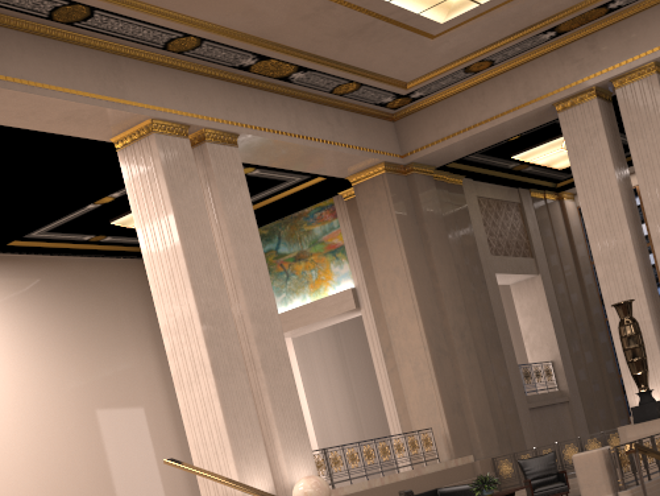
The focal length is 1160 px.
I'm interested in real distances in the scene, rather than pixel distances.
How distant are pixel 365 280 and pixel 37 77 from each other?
8706 millimetres

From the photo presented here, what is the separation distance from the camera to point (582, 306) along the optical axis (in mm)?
26107

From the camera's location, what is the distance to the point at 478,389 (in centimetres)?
2071

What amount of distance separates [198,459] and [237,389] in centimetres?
107

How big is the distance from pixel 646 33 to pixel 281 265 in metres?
8.02

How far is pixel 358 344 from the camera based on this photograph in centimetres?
2880

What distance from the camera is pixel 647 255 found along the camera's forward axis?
19.2 metres

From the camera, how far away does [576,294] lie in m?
26.0

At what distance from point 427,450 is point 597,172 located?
5.44 meters

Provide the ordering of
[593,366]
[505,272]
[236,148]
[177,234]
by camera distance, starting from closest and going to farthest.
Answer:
[177,234] → [236,148] → [505,272] → [593,366]

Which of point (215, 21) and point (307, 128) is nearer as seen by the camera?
point (215, 21)

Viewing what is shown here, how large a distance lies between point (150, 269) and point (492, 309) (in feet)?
28.1

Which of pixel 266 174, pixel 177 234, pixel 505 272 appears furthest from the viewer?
pixel 505 272

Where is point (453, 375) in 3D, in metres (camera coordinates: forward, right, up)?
(20.47, 2.19, -2.22)

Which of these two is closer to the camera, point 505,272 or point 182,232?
point 182,232

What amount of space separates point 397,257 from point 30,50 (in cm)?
798

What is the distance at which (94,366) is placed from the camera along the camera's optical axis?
845 inches

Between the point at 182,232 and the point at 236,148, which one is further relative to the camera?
the point at 236,148

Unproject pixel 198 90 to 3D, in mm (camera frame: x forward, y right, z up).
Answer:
(16820, -1799, 2108)

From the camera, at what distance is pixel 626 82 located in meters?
19.0

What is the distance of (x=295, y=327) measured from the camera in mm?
22377

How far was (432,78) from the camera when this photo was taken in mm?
19837

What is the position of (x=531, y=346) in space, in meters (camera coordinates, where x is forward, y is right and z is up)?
(24.84, 4.33, -2.07)
